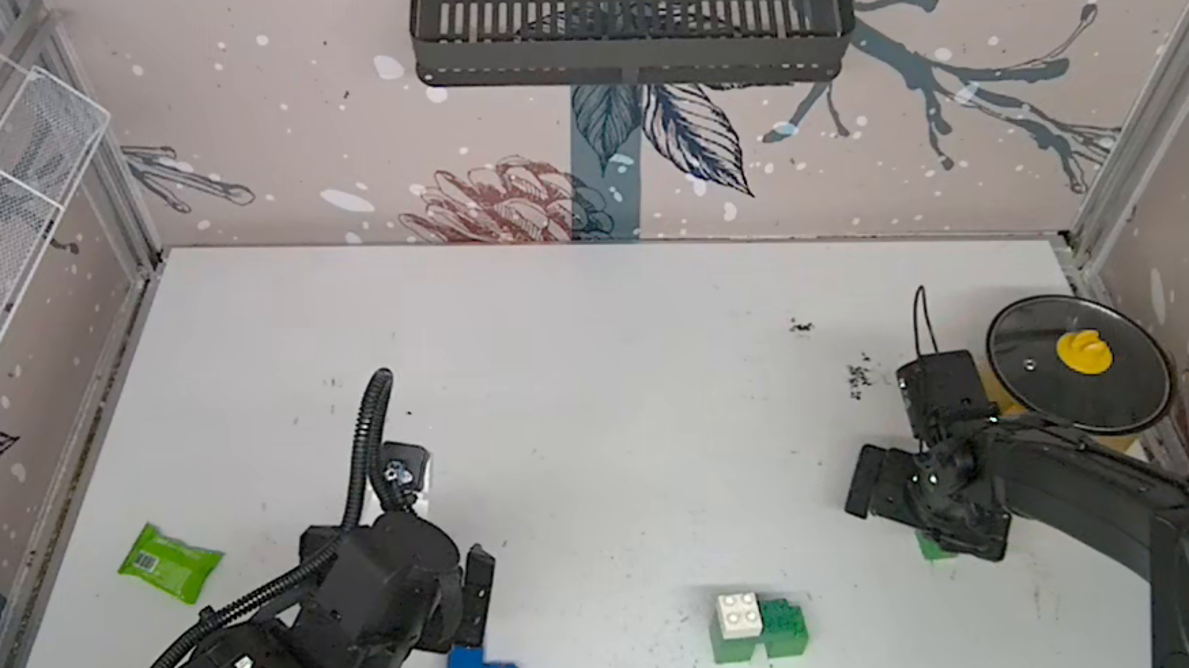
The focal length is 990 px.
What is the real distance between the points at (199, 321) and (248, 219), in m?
0.15
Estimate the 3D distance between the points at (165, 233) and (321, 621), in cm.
83.1
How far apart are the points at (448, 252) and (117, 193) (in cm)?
39.7
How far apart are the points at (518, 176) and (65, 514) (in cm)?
63.1
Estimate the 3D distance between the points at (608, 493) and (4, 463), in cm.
60.8
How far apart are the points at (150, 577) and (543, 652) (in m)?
0.38
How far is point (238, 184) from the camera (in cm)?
120.8
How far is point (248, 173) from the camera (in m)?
1.20
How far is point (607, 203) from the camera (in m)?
1.23
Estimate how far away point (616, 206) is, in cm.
123.4
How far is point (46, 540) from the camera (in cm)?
103.8
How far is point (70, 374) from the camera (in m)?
1.15
